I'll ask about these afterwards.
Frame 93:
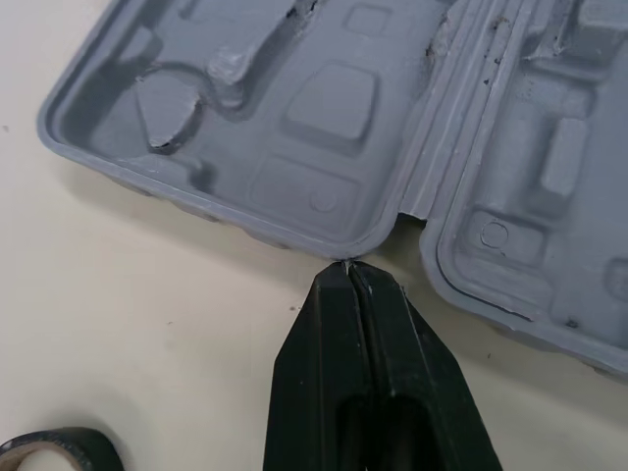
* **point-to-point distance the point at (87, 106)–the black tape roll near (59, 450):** 10 cm
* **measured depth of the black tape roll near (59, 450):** 10 cm
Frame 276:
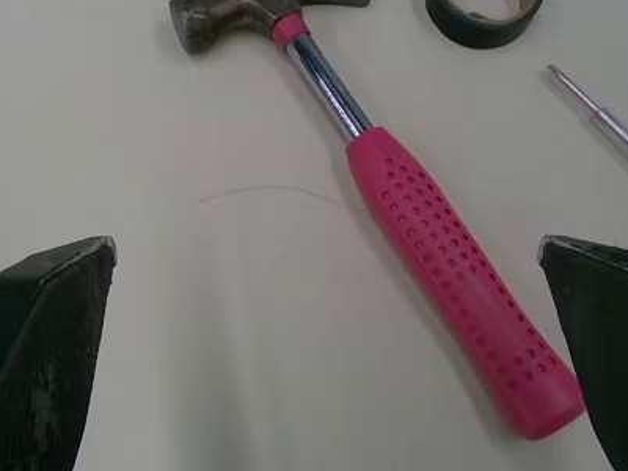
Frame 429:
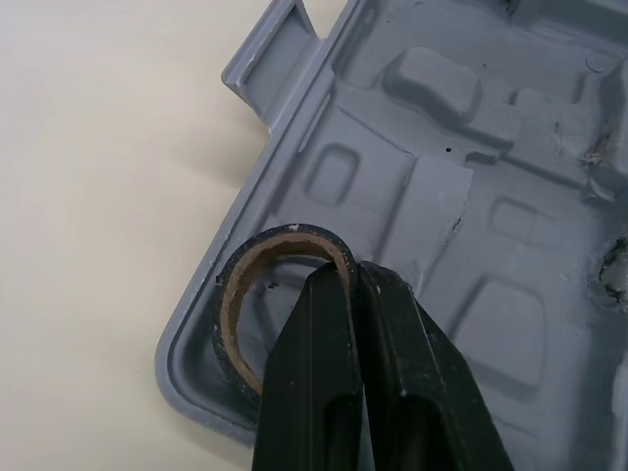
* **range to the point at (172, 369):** 9 cm
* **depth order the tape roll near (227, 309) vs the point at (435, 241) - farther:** The point at (435, 241)
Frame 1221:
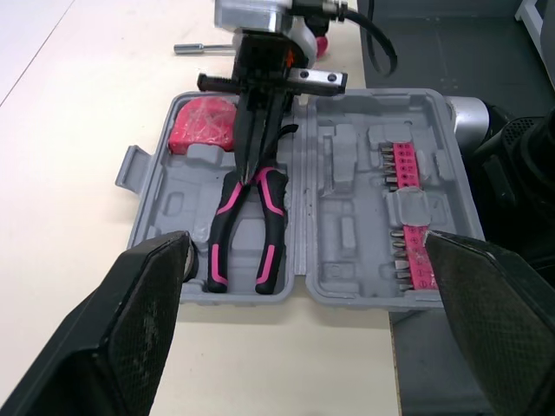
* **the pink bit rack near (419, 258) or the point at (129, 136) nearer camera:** The pink bit rack near (419, 258)
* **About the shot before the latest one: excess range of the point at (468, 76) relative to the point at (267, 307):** 2 cm
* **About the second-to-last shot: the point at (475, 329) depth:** 11 cm
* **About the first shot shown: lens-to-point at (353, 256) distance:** 9 cm
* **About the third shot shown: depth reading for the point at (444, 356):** 6 cm
